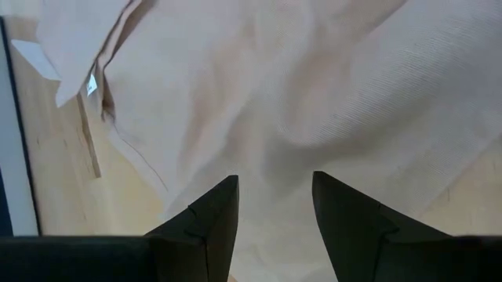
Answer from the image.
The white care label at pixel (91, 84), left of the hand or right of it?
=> Left
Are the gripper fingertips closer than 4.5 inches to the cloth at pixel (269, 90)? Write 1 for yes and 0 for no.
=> 1
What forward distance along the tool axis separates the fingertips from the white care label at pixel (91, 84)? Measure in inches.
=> About 5.6 inches
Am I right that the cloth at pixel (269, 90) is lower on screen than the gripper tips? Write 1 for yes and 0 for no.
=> 0
